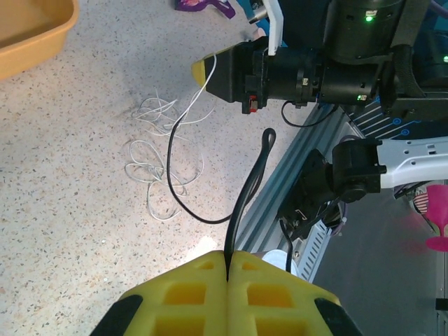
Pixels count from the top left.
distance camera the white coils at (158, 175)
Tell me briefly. Maybe 37.0 cm.
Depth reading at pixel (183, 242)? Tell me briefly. Roughly 35.8 cm.
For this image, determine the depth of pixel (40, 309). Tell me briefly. Somewhere near 25.7 cm.
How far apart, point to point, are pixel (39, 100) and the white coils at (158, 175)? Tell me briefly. Approximately 16.5 cm.
